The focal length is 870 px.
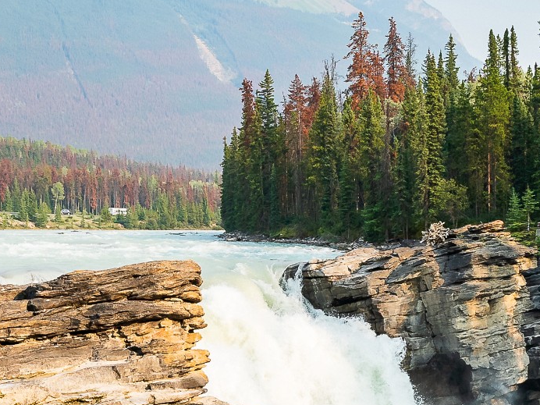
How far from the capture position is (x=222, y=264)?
5281cm

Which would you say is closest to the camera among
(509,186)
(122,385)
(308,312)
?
(122,385)

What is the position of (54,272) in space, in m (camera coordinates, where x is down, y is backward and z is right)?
(3.84, -46.01, -11.80)

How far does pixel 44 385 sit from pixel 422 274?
26.6 m

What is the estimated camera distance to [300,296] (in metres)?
43.8

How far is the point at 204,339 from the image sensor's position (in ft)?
111

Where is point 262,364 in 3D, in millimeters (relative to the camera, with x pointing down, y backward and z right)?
(6539, -34717, -367)

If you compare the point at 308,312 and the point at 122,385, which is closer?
the point at 122,385

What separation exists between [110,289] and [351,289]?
19381 millimetres

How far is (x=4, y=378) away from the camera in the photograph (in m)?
21.5

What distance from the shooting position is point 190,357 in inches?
1012

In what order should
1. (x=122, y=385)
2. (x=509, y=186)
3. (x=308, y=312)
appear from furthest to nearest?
1. (x=509, y=186)
2. (x=308, y=312)
3. (x=122, y=385)

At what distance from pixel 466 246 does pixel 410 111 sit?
38.6m

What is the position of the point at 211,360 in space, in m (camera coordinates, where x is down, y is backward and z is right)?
(5.98, -32.46, -2.25)

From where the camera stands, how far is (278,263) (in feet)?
189

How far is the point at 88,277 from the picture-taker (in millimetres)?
25983

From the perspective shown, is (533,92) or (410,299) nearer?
(410,299)

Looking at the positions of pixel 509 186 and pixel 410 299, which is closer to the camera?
pixel 410 299

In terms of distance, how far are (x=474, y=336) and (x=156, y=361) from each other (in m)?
23.1

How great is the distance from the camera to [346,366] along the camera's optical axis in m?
39.2

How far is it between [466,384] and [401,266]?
262 inches

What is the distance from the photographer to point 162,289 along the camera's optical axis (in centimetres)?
2620

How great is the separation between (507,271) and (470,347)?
4.12 m
